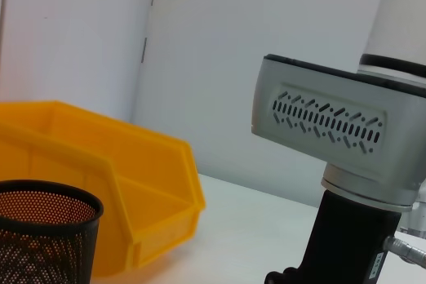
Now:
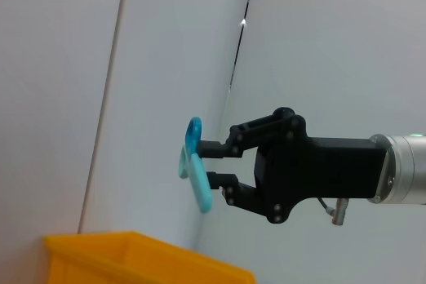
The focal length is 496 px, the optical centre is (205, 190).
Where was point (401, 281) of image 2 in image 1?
hidden
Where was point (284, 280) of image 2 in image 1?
[222, 152]
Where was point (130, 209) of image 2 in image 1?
[53, 76]
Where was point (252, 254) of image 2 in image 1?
[190, 127]
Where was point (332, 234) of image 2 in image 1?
hidden
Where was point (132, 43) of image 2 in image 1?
out of view
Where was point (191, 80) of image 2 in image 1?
out of view
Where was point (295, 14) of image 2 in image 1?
out of view
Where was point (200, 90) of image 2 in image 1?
out of view
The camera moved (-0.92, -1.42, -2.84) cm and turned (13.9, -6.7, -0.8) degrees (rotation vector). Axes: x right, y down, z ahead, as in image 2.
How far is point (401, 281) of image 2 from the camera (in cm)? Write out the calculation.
Same point in image 1: hidden, so can't triangulate
Estimated depth ≈ 80.3 cm
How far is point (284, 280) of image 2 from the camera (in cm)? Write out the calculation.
Same point in image 1: (222, 152)
Lens distortion: small
Corrected for the turn = (222, 152) rotated by (-13.9, 6.7, 0.8) degrees = (281, 274)
Shift in y = 274 - 280 = -6 px, too small to triangulate
Estimated depth ≈ 88.1 cm
